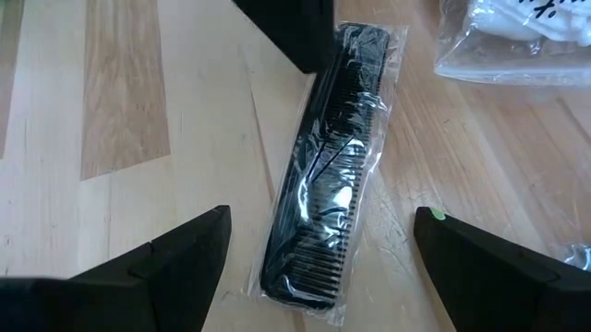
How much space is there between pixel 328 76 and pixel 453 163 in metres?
0.065

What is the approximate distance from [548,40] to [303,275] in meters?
0.135

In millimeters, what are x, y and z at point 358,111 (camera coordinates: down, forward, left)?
(-25, 130, -27)

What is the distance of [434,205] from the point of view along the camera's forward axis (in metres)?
0.112

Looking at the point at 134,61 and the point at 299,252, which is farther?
the point at 134,61

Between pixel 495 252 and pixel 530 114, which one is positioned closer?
pixel 495 252

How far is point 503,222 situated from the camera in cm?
10.6

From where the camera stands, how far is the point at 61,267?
5.00 inches

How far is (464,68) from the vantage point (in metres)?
0.125

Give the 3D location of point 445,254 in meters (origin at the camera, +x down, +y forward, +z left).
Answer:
(0.026, 0.088, -0.044)

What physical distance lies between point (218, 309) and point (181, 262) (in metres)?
0.051

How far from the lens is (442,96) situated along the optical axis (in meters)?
0.127

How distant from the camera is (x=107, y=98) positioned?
156 millimetres

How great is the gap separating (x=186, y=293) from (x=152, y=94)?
0.114m

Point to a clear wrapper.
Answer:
[325, 175]

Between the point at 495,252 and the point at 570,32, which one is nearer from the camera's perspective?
the point at 495,252

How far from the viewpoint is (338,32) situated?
14.5 centimetres

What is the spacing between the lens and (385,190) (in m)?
0.117
